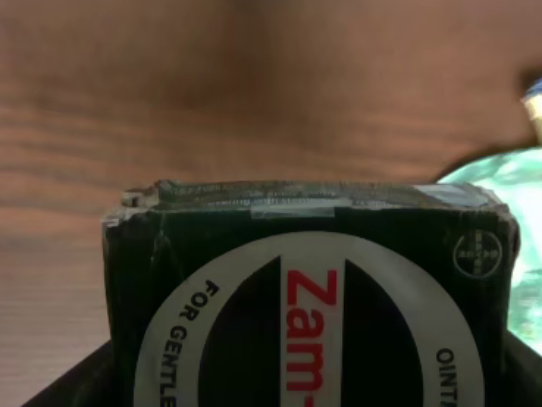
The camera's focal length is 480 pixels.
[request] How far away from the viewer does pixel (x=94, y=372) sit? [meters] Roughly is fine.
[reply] 0.08 meters
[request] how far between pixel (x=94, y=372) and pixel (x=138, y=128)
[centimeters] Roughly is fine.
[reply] 18 centimeters
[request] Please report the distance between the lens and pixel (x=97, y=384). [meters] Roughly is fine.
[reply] 0.07 meters
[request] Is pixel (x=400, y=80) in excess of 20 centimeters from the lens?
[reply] Yep
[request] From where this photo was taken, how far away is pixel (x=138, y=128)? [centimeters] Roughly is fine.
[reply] 24 centimeters
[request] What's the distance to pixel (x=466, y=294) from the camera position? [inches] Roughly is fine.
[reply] 3 inches
